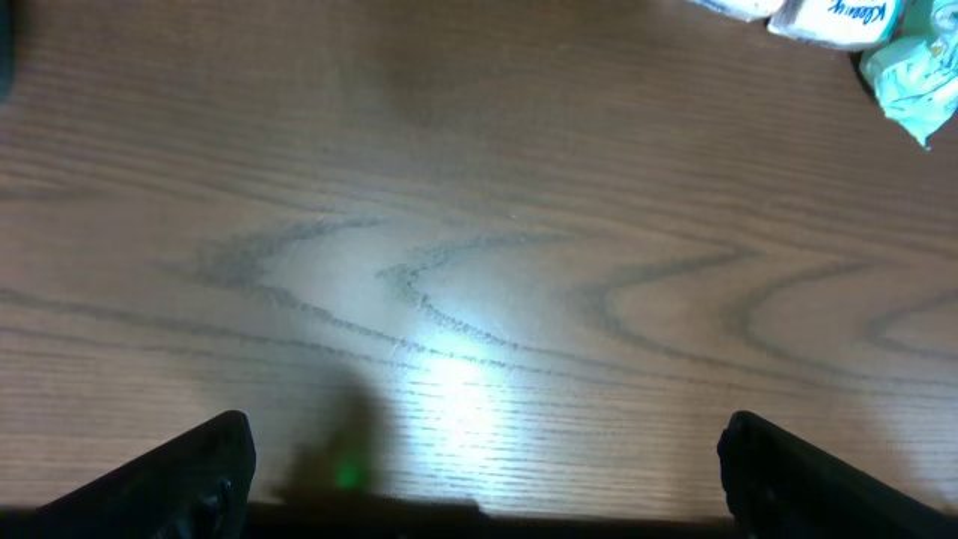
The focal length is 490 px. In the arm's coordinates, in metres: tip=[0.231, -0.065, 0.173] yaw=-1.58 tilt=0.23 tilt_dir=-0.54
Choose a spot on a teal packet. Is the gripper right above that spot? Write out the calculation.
Teal packet: pixel (909, 69)
Spot straight below the gripper: (442, 248)
Offset right in the picture ≈ 0.237 m
Offset up in the picture ≈ 0.094 m
Picture right, in the arm's axes = (cos(yaw), sin(yaw)) = (cos(-1.58), sin(-1.58)) = (-0.009, -1.000)
Picture up, in the arm's axes = (-sin(yaw), cos(yaw)) = (1.000, -0.009)
Move = offset right × picture right + offset up × picture up = 0.237 × (-0.009, -1.000) + 0.094 × (1.000, -0.009) = (0.092, -0.238) m
Goal = tip + move = (0.231, -0.065) + (0.092, -0.238) = (0.323, -0.303) m
Length of the move = √(0.092² + (-0.238)²) = 0.255 m
Lined up (within 0.02 m)? 0.255 ≥ 0.02, so no
